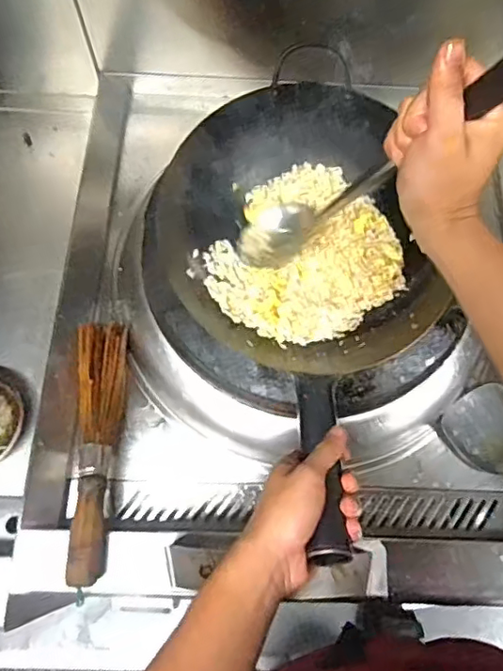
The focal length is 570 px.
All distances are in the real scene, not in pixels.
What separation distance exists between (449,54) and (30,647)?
1363 millimetres

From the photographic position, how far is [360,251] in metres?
0.675

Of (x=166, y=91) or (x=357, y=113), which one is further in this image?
(x=166, y=91)

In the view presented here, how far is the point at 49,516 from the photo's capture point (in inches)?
25.15

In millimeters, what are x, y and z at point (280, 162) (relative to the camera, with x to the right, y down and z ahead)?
(36, -214, 682)

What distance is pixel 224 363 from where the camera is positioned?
0.602m

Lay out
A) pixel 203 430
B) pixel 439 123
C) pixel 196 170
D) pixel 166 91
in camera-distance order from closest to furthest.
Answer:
pixel 439 123 < pixel 196 170 < pixel 203 430 < pixel 166 91

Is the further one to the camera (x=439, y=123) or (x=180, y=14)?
(x=180, y=14)

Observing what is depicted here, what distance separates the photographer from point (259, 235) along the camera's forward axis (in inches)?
26.81

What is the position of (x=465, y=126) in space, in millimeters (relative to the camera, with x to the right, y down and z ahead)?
(133, -130, 337)

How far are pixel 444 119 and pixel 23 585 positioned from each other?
58.7 centimetres

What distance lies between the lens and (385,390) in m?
0.590

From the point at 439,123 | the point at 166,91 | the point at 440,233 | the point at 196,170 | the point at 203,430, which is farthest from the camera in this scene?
the point at 166,91

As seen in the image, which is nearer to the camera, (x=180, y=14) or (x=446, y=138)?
(x=446, y=138)

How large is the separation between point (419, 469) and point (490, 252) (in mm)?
374

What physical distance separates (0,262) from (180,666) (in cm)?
60.1

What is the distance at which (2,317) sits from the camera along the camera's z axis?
0.785 metres

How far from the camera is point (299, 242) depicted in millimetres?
679

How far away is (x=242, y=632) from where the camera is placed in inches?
16.58

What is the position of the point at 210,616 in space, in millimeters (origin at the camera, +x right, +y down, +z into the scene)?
(-28, 194, 418)

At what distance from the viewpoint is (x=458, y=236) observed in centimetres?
36.2

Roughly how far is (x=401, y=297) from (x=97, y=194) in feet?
1.344

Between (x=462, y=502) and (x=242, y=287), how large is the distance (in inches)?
13.75
